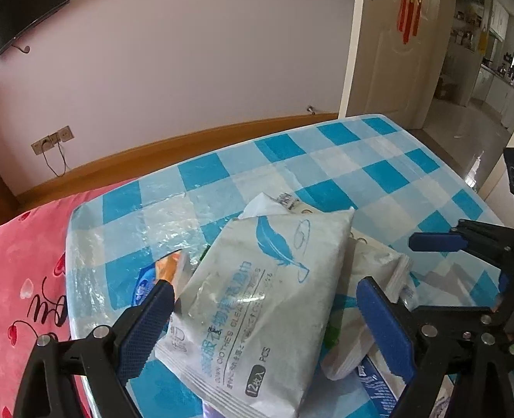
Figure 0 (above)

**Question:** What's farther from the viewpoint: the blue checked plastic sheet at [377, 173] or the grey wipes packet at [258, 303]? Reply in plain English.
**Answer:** Between the blue checked plastic sheet at [377, 173] and the grey wipes packet at [258, 303], the greater distance from the camera belongs to the blue checked plastic sheet.

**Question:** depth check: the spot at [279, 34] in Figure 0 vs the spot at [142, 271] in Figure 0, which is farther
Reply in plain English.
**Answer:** Comparing how far the spot at [279, 34] in Figure 0 and the spot at [142, 271] in Figure 0 are from the camera, the farther is the spot at [279, 34] in Figure 0.

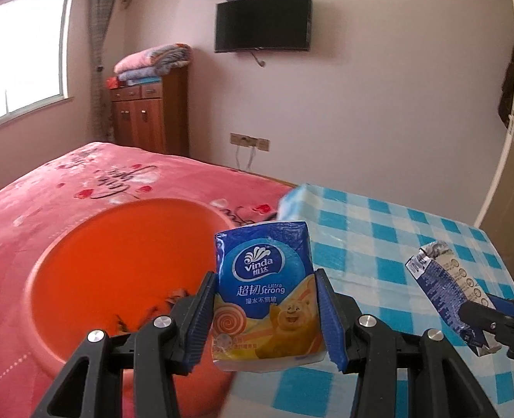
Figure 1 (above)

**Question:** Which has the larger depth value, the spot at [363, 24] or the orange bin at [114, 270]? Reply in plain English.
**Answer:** Of the spot at [363, 24] and the orange bin at [114, 270], the one with the larger depth is the spot at [363, 24].

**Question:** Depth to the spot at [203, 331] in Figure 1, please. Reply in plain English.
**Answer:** The estimated depth of the spot at [203, 331] in Figure 1 from the camera is 0.085 meters.

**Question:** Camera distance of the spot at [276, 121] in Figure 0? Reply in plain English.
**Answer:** The estimated depth of the spot at [276, 121] in Figure 0 from the camera is 1.439 meters.

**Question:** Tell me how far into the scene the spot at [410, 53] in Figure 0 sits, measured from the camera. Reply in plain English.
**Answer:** Along the camera's viewing axis, the spot at [410, 53] in Figure 0 is 0.914 meters out.

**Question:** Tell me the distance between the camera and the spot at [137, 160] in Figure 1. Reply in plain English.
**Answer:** The spot at [137, 160] in Figure 1 has a depth from the camera of 0.981 meters.

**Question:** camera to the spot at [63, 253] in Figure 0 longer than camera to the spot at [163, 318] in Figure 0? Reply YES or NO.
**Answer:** YES

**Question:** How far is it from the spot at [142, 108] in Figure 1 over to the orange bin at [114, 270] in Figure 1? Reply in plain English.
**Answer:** The segment joining the spot at [142, 108] in Figure 1 and the orange bin at [114, 270] in Figure 1 has a length of 2.016 meters.

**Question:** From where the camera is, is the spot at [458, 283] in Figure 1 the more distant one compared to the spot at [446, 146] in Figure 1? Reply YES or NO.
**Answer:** NO

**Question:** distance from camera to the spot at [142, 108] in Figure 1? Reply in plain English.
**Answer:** The distance between the lens and the spot at [142, 108] in Figure 1 is 1.806 meters.

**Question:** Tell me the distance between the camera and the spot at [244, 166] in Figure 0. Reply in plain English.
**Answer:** The camera sees the spot at [244, 166] in Figure 0 at a depth of 0.300 meters.

